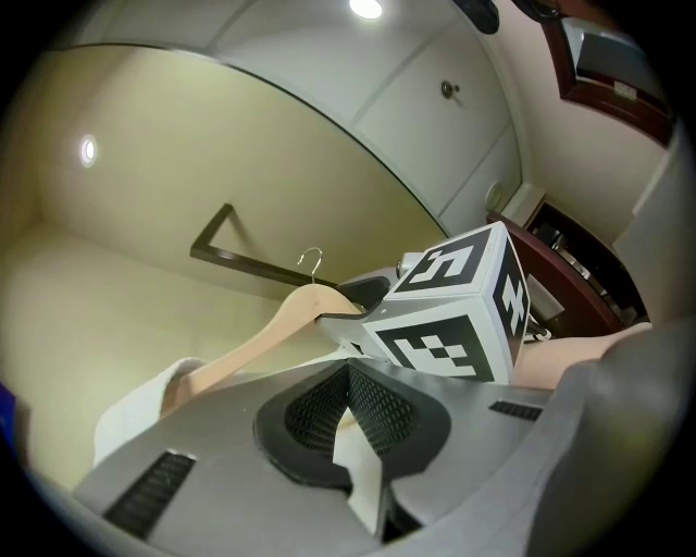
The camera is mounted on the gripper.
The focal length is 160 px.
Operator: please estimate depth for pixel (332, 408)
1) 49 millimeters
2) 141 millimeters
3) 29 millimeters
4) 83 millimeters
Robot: 4)
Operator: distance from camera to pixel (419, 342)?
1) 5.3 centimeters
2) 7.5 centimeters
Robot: 2)
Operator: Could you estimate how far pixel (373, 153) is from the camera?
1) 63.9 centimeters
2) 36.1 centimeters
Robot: 2)
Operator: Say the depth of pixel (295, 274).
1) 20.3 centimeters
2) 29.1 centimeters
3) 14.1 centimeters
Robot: 2)
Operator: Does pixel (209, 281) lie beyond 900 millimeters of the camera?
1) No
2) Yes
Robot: 1)
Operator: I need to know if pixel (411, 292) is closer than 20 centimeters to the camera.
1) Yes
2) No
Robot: 1)
